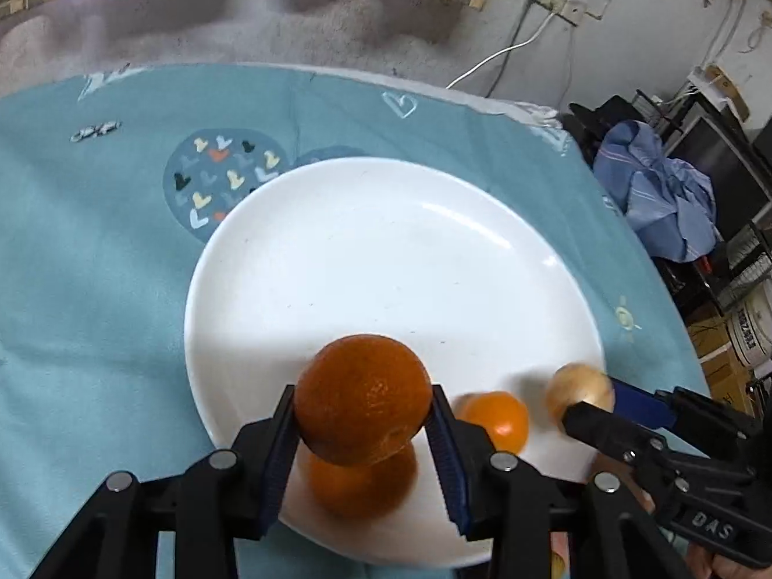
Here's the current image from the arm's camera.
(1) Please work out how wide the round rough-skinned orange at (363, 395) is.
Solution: 36 millimeters
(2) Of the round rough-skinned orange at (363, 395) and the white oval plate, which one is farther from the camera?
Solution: the white oval plate
